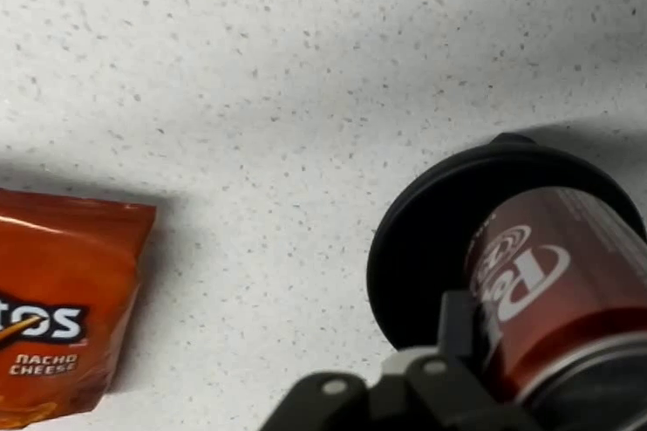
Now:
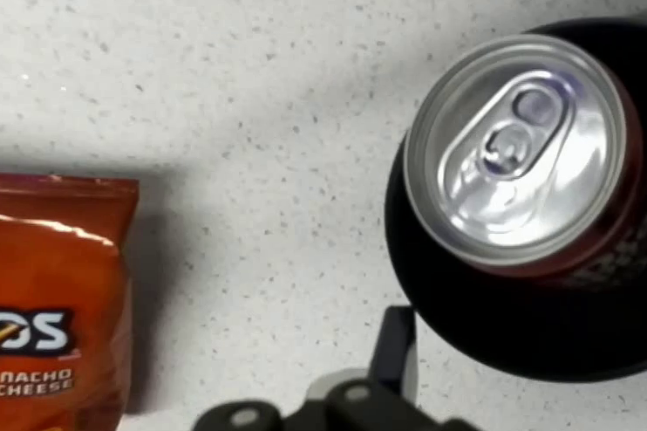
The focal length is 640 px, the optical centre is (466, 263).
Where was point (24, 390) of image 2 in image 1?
[35, 370]
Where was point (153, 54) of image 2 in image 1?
[177, 107]
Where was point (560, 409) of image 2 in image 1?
hidden
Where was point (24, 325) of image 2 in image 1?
[45, 317]
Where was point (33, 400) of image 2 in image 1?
[40, 378]
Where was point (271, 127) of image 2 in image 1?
[266, 172]
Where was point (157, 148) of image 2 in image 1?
[167, 178]
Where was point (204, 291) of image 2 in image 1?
[188, 294]
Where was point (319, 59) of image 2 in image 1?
[313, 126]
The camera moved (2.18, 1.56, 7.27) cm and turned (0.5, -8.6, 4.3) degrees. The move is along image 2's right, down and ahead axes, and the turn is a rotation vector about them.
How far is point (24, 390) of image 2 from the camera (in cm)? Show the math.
Same point in image 1: (35, 370)
Lens distortion: small
With the camera's turn undone = (35, 370) rotated by (-0.5, 8.6, -4.3) degrees = (170, 393)
Parallax in x = 170 - 24 = 146 px
Pixels from centre = 170 - 466 = -296 px
Depth = (focal length × move right - pixels from centre × move ahead) / parallax = (640 × 2.18 - (-296) × 7.27) / 146 = (1395.2 - (-2151.92)) / 146 = 3547.12 / 146 = 24.3 cm
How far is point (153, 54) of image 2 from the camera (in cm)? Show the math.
Same point in image 1: (177, 107)
Lens distortion: small
With the camera's turn undone = (177, 107) rotated by (-0.5, 8.6, -4.3) degrees = (277, 139)
Parallax in x = 277 - 153 = 124 px
Pixels from centre = 277 - 466 = -189 px
Depth = (focal length × move right - pixels from centre × move ahead) / parallax = (640 × 2.18 - (-189) × 7.27) / 124 = (1395.2 - (-1374.03)) / 124 = 2769.23 / 124 = 22.3 cm
